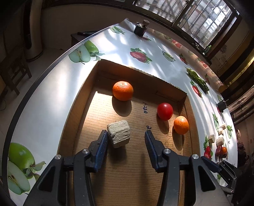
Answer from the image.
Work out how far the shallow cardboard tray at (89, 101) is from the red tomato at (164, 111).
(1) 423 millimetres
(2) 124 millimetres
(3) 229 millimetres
2
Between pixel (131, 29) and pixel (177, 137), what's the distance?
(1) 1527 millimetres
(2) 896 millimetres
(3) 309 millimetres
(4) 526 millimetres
4
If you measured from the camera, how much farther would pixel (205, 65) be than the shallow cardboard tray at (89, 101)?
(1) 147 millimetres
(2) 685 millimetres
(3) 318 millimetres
3
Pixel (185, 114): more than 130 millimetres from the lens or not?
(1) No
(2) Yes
2
